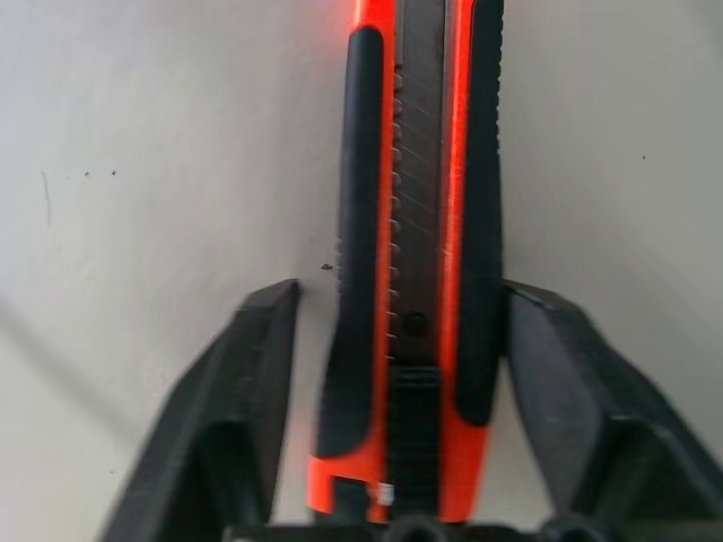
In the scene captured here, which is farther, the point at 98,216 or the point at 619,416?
the point at 98,216

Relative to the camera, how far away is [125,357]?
106mm

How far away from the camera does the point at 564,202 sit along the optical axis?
10.4 centimetres

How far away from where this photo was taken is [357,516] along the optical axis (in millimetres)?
90

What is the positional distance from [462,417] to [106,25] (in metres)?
0.115

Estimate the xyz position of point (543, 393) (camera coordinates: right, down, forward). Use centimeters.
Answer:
(3.2, 2.1, 7.7)

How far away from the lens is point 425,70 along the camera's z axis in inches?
3.46

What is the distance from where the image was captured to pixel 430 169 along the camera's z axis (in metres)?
0.089

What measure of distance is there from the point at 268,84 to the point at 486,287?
0.064 meters

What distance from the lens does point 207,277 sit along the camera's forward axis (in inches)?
4.08

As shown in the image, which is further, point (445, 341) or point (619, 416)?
point (445, 341)

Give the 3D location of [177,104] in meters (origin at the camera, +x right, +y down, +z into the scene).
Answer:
(-0.041, -0.038, 0.100)

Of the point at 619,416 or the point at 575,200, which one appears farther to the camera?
the point at 575,200

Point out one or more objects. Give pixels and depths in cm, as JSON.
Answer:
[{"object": "knife", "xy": [411, 248], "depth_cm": 9.0}]

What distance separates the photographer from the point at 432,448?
0.090 metres

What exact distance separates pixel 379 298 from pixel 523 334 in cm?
2.9

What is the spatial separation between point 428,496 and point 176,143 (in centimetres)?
9.4

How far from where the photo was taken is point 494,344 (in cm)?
9.0
